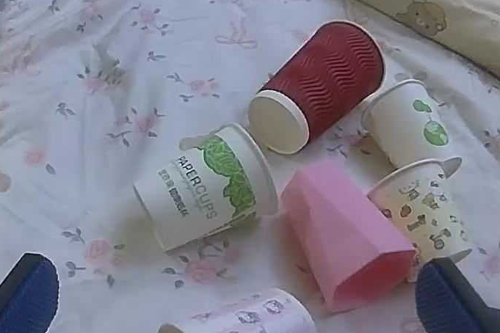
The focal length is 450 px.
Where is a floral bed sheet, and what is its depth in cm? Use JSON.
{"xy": [87, 75], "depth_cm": 43.2}
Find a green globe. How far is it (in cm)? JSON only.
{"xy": [435, 133], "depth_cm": 35.6}
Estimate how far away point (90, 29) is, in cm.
48.0
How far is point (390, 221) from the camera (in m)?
0.302
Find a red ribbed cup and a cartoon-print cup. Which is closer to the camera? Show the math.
Red ribbed cup: at (321, 86), depth: about 38.2 cm
Cartoon-print cup: at (428, 207), depth: about 29.1 cm
Comparison: 29.1 < 38.2
Answer: cartoon-print cup
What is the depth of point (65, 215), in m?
0.318
